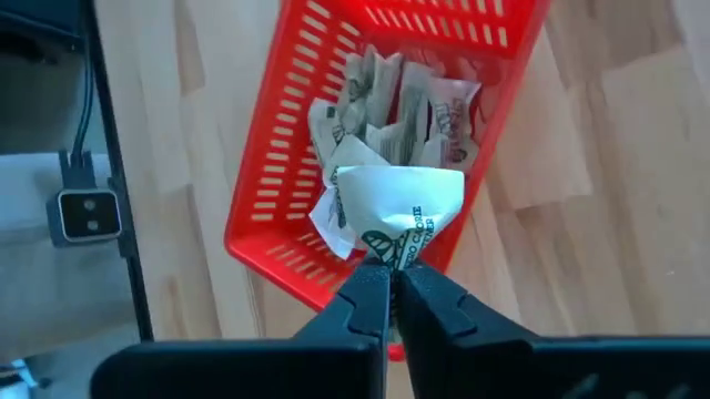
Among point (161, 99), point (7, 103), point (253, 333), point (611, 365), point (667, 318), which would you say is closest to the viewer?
point (611, 365)

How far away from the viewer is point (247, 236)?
7.86 inches

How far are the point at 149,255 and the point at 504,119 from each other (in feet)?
1.08

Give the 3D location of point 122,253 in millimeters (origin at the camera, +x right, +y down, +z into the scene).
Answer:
(-225, 49, 340)

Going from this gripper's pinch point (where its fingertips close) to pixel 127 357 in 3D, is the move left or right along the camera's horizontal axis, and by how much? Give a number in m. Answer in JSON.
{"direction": "left", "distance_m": 0.034}

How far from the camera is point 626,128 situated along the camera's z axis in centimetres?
15.4

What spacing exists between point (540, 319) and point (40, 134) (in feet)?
9.94

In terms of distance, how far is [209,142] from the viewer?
285 millimetres

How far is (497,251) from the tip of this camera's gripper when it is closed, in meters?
0.09

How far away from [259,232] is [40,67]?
9.758 ft

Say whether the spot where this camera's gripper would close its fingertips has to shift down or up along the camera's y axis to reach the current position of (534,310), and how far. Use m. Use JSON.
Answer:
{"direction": "down", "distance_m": 0.034}

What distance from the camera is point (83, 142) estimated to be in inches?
13.48

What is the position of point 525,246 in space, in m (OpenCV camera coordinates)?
(0.080, 0.022, 0.175)

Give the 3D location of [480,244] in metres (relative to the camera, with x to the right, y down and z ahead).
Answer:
(0.062, 0.022, 0.185)

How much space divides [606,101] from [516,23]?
0.06 meters

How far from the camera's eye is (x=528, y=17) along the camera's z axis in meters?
0.13

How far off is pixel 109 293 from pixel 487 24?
418mm

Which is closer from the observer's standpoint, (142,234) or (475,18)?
(475,18)

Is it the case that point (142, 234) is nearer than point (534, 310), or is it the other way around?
point (534, 310)

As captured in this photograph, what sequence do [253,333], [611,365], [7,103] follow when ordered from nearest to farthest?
[611,365] < [253,333] < [7,103]

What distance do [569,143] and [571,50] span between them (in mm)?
42

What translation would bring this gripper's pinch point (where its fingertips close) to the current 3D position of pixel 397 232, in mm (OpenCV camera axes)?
(-1, -11, -19)

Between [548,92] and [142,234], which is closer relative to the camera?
[548,92]

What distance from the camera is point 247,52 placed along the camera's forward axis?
10.30 inches

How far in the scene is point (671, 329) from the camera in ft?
0.49

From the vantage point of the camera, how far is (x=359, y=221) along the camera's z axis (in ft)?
0.30

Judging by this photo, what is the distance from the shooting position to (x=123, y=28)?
340 millimetres
